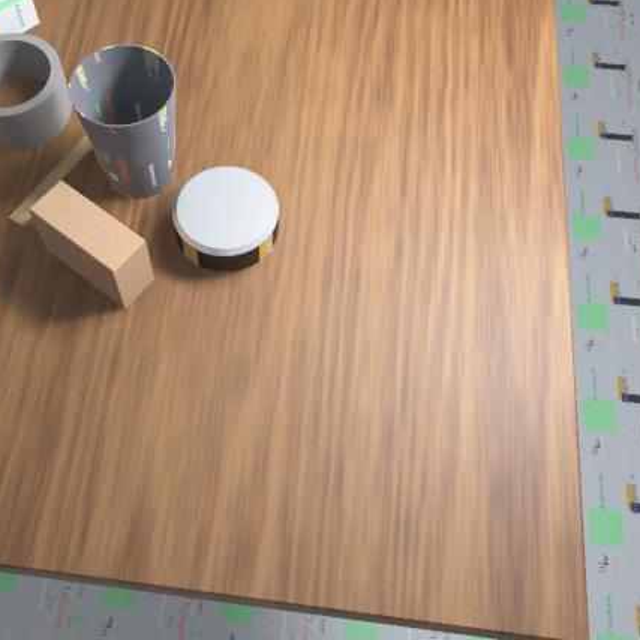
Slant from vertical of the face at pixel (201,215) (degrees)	90 deg
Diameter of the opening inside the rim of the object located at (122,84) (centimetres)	8 centimeters
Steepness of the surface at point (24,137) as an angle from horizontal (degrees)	90 deg
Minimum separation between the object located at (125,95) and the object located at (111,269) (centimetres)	4 centimeters
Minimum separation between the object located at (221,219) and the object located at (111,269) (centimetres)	3 centimeters
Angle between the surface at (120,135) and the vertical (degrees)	5 deg
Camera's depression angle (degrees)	64 deg
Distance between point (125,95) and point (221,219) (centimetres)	13 centimeters
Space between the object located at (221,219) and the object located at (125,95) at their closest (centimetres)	2 centimeters
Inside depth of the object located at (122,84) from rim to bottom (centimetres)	10 centimeters
